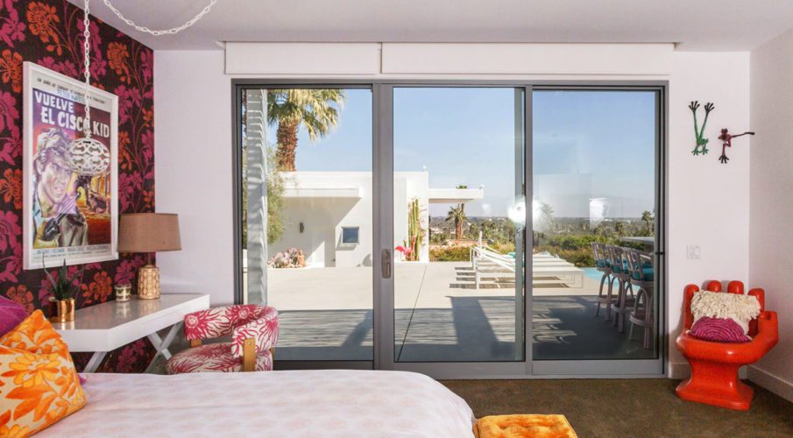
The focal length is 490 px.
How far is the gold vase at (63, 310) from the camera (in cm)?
260.0
